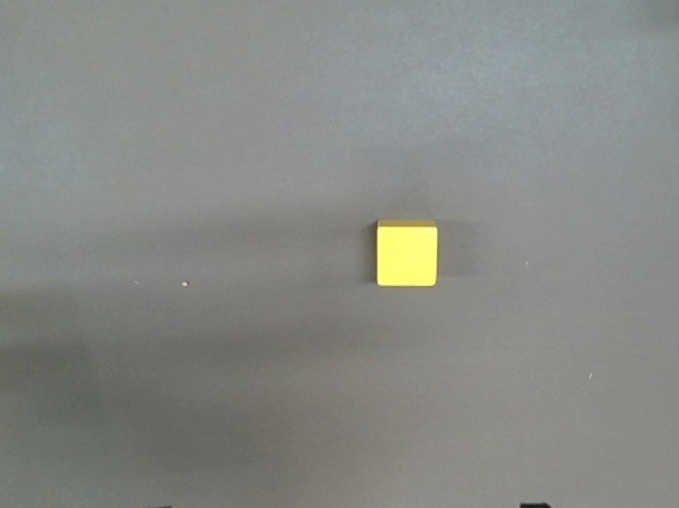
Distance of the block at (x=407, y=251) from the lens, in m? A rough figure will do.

0.49 meters.

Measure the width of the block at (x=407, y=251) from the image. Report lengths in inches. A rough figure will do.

2 inches.

